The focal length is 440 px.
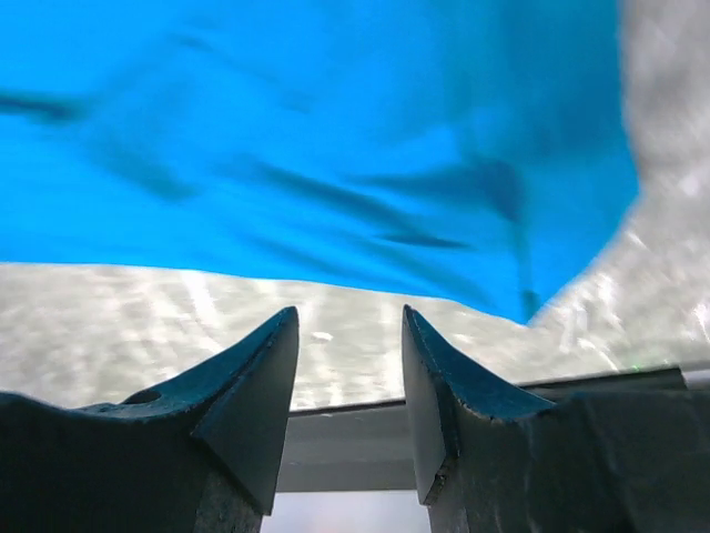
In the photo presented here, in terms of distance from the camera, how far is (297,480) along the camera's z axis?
42.4 cm

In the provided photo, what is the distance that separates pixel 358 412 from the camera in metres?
0.329

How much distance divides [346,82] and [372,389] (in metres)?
0.210

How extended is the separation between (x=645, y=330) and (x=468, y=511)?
20.4 centimetres

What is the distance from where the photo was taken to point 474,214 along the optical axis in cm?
20.0

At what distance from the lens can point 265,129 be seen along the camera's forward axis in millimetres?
199

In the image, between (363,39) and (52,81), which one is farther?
(52,81)

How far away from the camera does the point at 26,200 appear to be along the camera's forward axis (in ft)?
0.867

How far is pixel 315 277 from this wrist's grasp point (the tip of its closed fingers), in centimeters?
10.3

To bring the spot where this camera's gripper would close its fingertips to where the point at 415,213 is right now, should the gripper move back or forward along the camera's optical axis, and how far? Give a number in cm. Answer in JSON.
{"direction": "forward", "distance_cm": 5.6}

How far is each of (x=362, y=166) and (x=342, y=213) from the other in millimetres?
29

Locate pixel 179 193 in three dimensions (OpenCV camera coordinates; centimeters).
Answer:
(-10.0, -3.8, 23.5)

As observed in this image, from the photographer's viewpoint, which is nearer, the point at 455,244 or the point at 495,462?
the point at 495,462

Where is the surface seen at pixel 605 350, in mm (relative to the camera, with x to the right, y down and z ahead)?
(132, 47, 238)

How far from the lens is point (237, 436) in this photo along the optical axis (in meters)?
0.083

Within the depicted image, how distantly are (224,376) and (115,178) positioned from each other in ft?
0.647

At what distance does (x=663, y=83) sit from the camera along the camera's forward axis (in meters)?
0.154

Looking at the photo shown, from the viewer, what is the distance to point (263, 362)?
0.102 meters

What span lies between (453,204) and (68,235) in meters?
0.243

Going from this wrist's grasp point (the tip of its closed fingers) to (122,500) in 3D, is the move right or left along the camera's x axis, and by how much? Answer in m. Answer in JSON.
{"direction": "left", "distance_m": 0.023}

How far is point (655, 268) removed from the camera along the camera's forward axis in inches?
7.86

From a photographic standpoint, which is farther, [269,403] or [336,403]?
[336,403]

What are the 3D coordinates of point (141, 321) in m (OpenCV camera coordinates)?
(-0.165, 0.042, 0.320)

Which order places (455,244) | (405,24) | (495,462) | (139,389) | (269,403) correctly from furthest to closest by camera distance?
(139,389)
(455,244)
(405,24)
(269,403)
(495,462)

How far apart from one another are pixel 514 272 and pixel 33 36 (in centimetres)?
24.9

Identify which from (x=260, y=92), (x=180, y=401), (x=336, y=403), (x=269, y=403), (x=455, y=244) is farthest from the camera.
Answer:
(x=336, y=403)

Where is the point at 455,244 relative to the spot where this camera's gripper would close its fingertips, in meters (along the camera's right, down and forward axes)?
(0.050, -0.028, 0.063)
